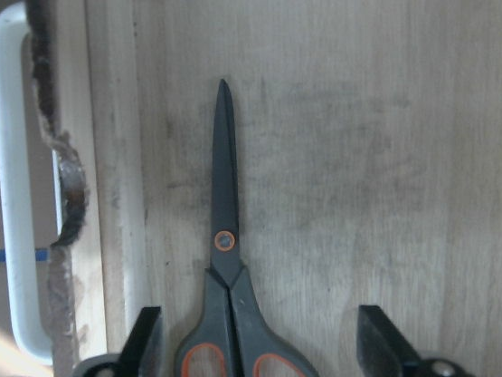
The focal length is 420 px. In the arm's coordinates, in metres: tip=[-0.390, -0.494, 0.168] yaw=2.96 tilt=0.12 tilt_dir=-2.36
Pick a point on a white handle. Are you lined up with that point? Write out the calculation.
White handle: pixel (9, 32)
Spot straight below the gripper: (248, 281)
Gap right in the picture ~ -0.105 m
Gap up in the picture ~ 0.117 m
Picture right, in the arm's axes = (cos(yaw), sin(yaw)) = (cos(2.96), sin(2.96)) = (-0.984, 0.181)
Picture up, in the arm's axes = (-sin(yaw), cos(yaw)) = (-0.181, -0.984)
Move = gap right * picture right + gap up * picture up = -0.105 * (-0.984, 0.181) + 0.117 * (-0.181, -0.984) = (0.082, -0.134) m
Goal = tip + move = (-0.390, -0.494) + (0.082, -0.134) = (-0.308, -0.628) m
Length of the move = sqrt(0.082**2 + (-0.134)**2) = 0.157 m
Lined up (within 0.02 m)? 0.157 >= 0.02, so no
